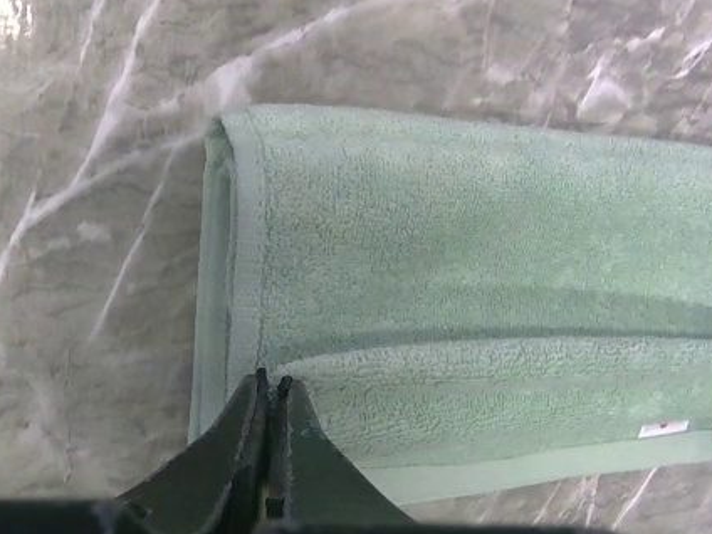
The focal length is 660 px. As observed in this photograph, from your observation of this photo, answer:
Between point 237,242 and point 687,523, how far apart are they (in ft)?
0.941

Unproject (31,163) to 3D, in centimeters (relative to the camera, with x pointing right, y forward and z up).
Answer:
(-8.4, 16.5, 2.7)

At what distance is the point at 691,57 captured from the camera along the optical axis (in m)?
0.262

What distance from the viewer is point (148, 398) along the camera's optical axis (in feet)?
0.631

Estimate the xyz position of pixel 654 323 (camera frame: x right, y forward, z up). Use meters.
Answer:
(0.116, 0.264, -0.022)

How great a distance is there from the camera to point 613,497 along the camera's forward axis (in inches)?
11.85

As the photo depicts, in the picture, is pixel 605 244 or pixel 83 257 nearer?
pixel 83 257

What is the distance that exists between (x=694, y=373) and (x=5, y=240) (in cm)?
25.6

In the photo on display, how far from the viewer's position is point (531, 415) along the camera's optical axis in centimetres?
24.5

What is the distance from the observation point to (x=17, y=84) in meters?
0.161

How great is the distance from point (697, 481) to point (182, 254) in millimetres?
281

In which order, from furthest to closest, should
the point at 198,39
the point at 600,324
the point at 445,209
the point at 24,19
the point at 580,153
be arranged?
1. the point at 600,324
2. the point at 580,153
3. the point at 445,209
4. the point at 198,39
5. the point at 24,19

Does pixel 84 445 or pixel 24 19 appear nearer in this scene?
pixel 24 19

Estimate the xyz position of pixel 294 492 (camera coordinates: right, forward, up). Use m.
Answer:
(-0.008, 0.080, -0.028)

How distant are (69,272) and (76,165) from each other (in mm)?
29

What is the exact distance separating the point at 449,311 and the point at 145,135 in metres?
0.110

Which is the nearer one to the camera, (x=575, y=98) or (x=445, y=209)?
(x=445, y=209)

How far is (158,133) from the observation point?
0.179 m

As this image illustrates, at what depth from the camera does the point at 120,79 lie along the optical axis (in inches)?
6.75

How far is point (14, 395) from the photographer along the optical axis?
174mm

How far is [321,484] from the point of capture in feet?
0.277

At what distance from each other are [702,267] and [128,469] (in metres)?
0.225

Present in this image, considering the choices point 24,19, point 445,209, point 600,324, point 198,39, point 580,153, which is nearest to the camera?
point 24,19
